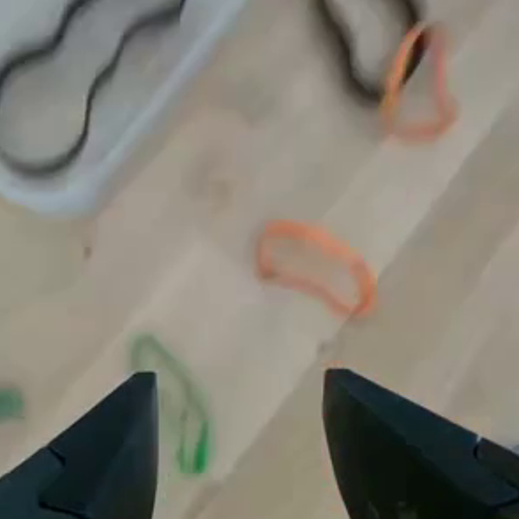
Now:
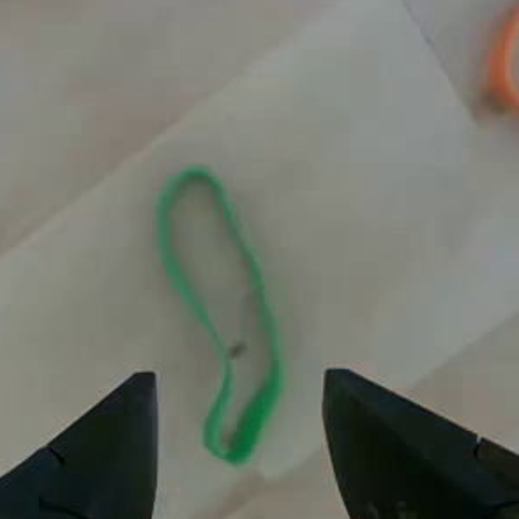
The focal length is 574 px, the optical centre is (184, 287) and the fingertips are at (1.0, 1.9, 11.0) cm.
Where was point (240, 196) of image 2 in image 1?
[169, 344]
